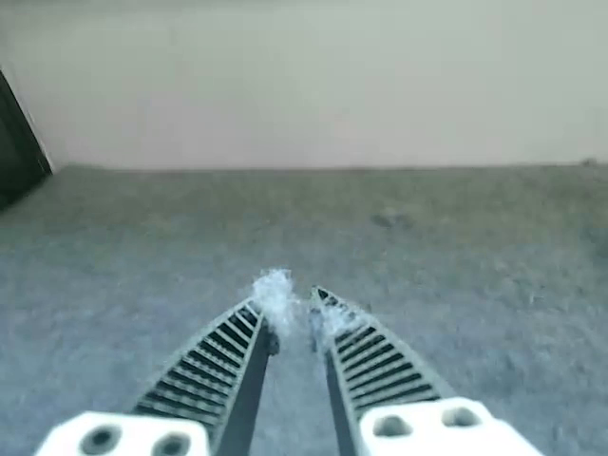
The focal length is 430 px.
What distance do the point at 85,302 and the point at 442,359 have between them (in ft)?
1.050

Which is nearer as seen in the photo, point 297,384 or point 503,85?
point 297,384

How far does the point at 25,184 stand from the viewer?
1.983 ft

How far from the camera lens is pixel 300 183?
50.6cm

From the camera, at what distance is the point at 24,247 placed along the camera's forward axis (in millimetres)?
482

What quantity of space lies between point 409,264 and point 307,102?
9.35 inches

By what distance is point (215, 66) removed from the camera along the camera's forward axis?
1.639ft

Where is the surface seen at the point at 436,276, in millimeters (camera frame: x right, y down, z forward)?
(115, 42, 371)

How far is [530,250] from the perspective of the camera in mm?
381

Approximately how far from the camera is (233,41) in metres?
0.476

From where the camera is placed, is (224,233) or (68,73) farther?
(68,73)

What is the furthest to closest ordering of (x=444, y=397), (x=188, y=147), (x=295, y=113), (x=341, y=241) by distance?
1. (x=188, y=147)
2. (x=295, y=113)
3. (x=341, y=241)
4. (x=444, y=397)

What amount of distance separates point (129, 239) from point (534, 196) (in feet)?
1.394

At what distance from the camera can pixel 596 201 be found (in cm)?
41.7

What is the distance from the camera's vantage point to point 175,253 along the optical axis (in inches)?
17.34

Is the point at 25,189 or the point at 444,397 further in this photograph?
the point at 25,189

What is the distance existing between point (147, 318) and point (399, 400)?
1.099 feet

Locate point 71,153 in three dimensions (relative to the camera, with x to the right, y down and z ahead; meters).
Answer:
(-0.333, -0.107, 0.619)

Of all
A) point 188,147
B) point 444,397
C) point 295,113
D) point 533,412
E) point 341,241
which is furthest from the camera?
point 188,147

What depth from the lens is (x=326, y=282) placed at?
15.08 inches

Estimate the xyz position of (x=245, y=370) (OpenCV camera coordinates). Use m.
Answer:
(-0.013, 0.032, 0.097)

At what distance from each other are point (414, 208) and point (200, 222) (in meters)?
0.230

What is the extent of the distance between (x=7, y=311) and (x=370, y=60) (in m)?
0.445
